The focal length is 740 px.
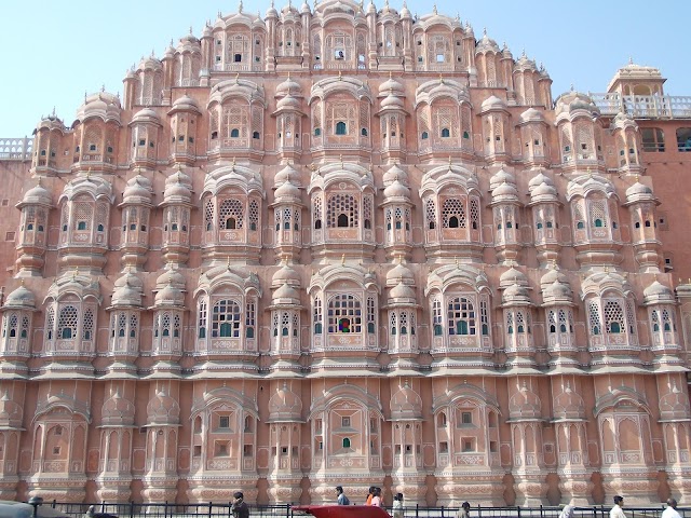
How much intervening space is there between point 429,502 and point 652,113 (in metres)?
26.7

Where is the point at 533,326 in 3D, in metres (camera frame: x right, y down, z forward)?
(8.43, 3.02, 33.09)

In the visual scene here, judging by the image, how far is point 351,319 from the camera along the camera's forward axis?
32438 mm

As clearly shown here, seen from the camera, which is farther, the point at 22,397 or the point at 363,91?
the point at 363,91

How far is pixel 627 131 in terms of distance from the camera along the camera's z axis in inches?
1486

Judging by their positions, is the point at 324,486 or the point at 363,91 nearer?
the point at 324,486

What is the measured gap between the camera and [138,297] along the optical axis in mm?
32719

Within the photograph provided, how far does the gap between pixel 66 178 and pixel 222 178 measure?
26.6 feet

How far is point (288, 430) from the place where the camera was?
101 ft

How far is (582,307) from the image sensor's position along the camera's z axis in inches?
1313

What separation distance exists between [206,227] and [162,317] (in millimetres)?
5017

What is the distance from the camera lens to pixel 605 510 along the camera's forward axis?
25750mm

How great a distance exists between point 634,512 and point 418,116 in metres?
20.9

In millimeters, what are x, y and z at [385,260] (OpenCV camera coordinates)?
(1898, 76, 34688)

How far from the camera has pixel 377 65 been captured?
130 ft

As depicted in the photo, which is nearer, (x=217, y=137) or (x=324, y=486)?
(x=324, y=486)

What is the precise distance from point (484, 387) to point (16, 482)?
65.1ft

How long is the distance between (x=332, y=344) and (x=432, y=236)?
23.6 ft

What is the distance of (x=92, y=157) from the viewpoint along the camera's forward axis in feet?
121

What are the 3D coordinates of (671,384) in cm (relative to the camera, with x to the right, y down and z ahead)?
(1402, 542, 3186)

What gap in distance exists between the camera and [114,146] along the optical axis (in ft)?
123
